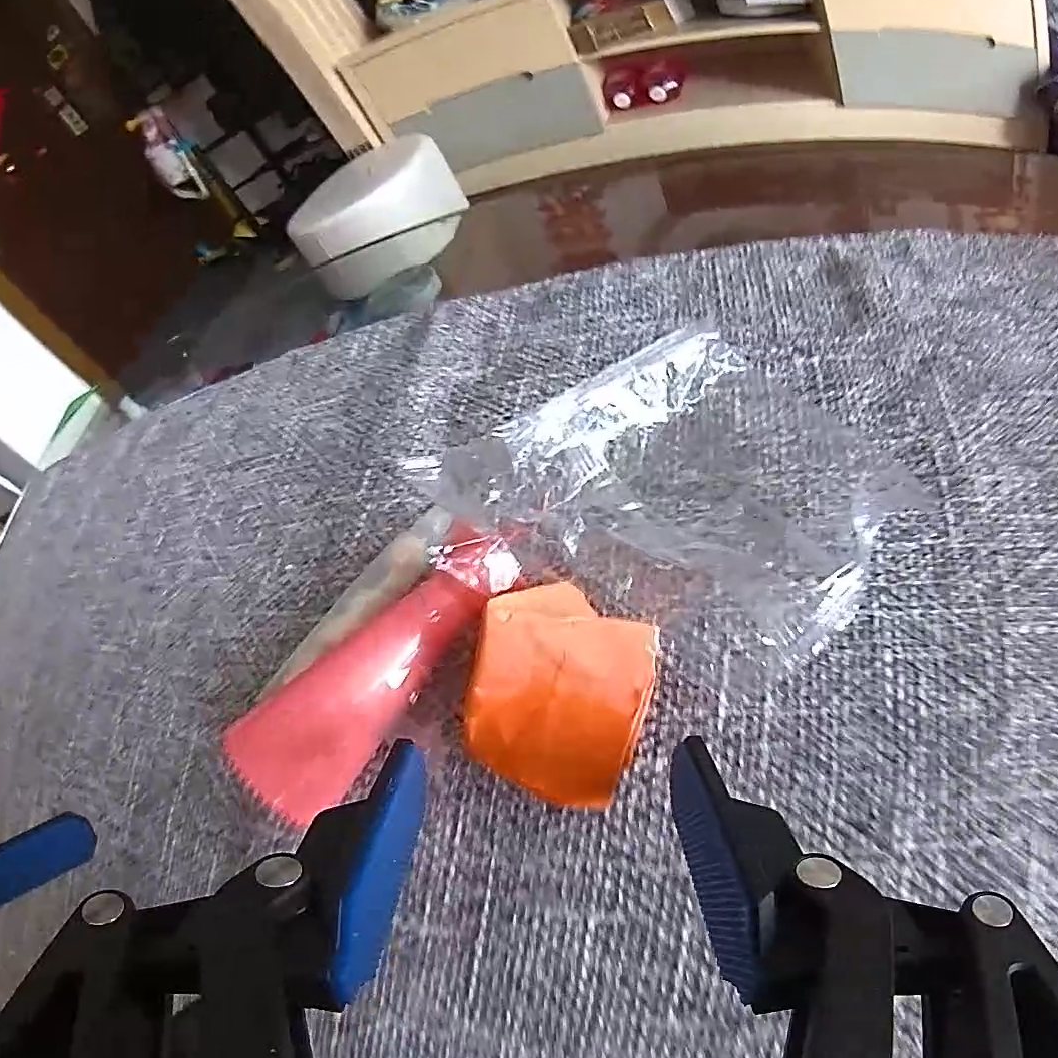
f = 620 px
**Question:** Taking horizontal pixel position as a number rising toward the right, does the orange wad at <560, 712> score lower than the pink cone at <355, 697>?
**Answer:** no

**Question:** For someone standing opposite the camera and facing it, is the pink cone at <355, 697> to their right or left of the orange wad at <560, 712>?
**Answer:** right

